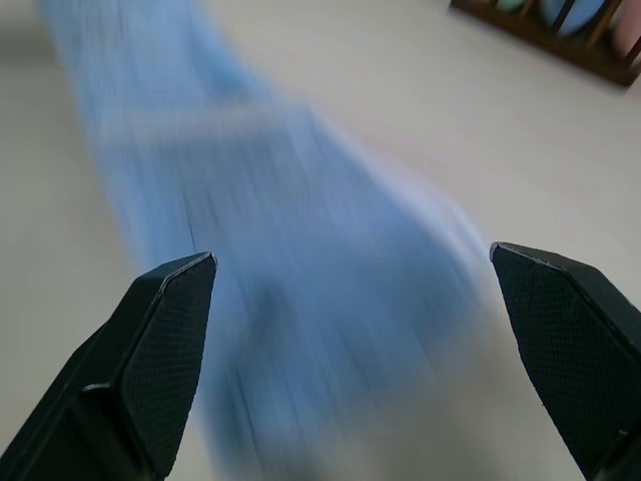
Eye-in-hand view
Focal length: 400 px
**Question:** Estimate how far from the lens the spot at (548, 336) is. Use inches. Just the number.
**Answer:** 3.1

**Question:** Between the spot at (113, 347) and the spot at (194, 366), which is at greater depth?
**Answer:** spot at (194, 366)

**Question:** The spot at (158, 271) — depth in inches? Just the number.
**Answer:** 3.2

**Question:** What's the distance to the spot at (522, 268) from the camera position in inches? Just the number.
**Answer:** 3.5

